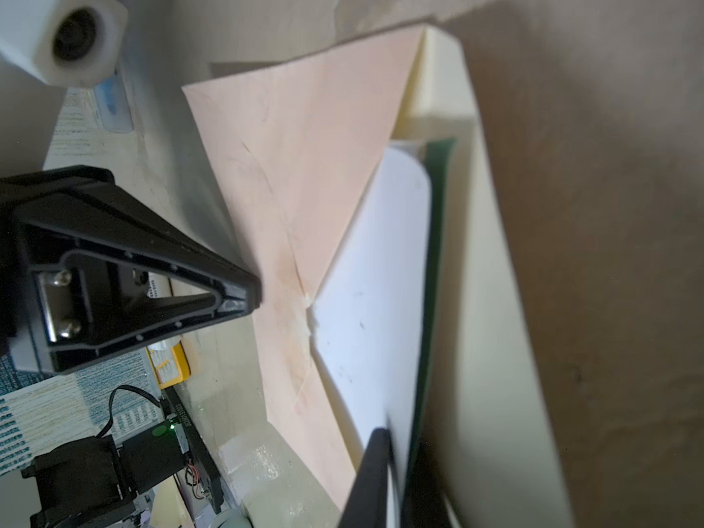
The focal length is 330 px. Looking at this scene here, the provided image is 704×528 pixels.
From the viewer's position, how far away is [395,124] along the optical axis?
66 millimetres

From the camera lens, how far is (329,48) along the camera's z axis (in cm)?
7.9

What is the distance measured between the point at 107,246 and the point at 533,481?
0.157 meters

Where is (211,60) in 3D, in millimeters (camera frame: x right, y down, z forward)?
(-52, -72, 132)

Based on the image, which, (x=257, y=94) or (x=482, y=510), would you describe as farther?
(x=257, y=94)

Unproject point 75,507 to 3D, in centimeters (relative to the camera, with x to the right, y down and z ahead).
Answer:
(-27.3, 22.8, 37.4)

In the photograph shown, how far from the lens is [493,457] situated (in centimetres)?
7.1

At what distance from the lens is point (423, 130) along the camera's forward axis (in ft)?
0.203

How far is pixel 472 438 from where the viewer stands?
73 millimetres

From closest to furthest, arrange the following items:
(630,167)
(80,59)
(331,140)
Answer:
(630,167) < (331,140) < (80,59)

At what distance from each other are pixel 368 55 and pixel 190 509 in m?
0.578

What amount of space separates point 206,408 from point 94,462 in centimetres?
17.7

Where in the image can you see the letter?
[376, 275]

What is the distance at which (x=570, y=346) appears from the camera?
5.5cm

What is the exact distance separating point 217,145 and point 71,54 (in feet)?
0.181

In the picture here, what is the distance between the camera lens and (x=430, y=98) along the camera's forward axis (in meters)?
0.060

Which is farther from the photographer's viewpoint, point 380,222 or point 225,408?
point 225,408

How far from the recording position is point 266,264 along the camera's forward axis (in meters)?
0.144
